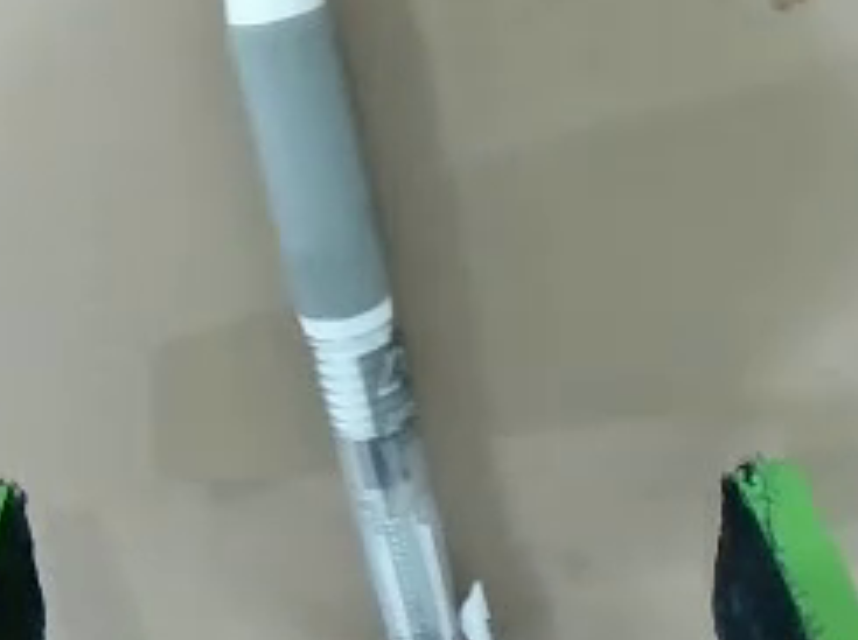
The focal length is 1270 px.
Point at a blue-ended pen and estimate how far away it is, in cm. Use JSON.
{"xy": [285, 54], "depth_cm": 13.6}
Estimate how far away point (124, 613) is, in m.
0.176
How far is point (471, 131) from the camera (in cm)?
14.5
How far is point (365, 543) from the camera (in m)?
0.161
